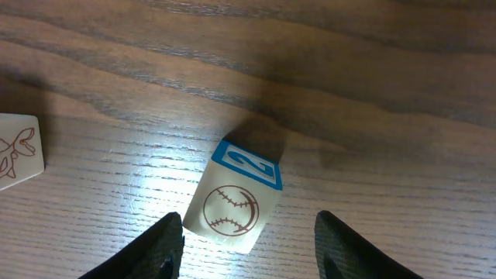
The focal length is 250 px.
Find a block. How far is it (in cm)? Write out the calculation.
Pixel: (236, 196)
Edges: (199, 181), (270, 214)
Size in the image = sqrt((270 - 199)^2 + (214 - 181)^2) = 78 px
True size ≈ 2.8 cm
Depth = focal length * true size / size in the image = 250 * 2.8 / 78 = 9.0 cm
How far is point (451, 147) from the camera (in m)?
0.11
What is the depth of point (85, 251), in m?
0.14
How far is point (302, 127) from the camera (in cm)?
11.4
